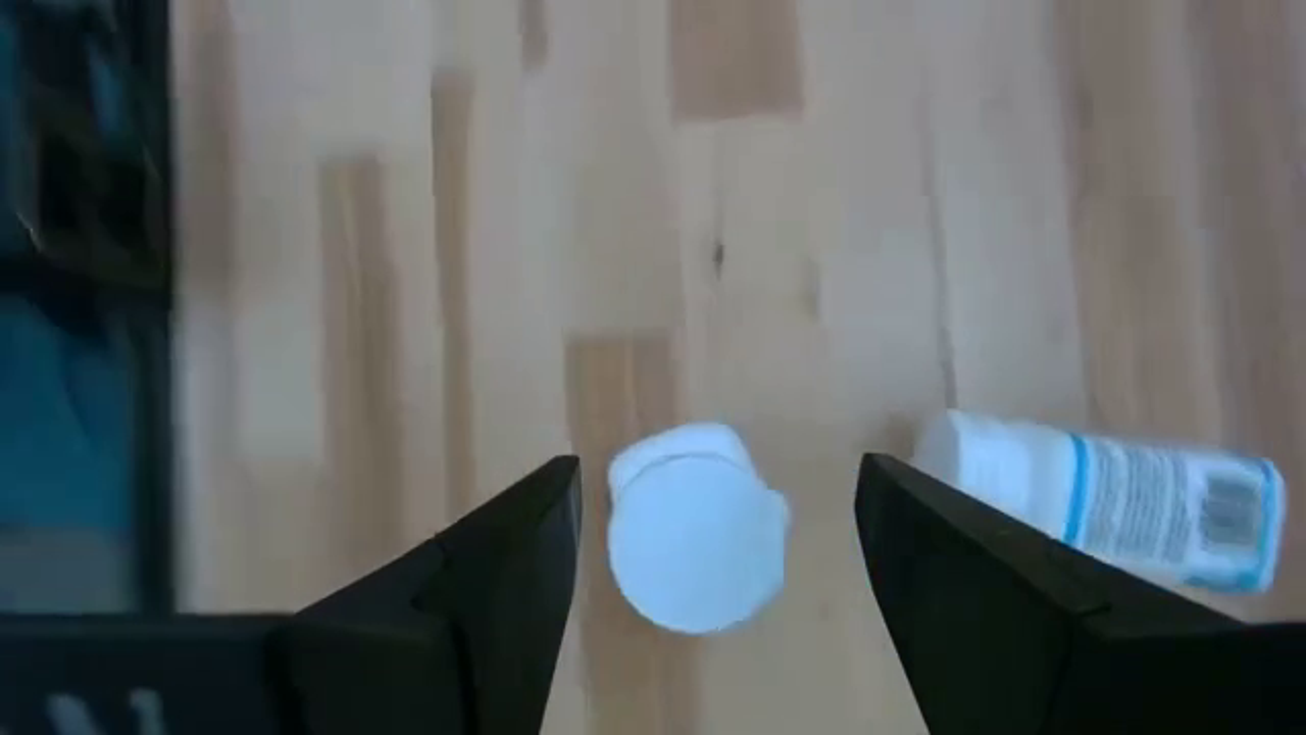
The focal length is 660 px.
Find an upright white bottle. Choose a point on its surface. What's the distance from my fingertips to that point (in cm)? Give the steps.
Where the fingertips would meet: at (719, 484), depth ≈ 10.9 cm
Upright white bottle: at (696, 556), depth ≈ 14.6 cm
Forward = object depth − fingertip depth = 14.6 − 10.9 = 3.7 cm
Right of the fingertips ≈ -0.1 cm
Down from the fingertips ≈ 2.2 cm
Distance = √(forward² + right² + down²) = √(3.7² + (-0.1)² + 2.2²) = 4.3 cm
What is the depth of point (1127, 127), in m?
0.227
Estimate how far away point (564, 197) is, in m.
0.235
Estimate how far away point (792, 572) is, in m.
0.225
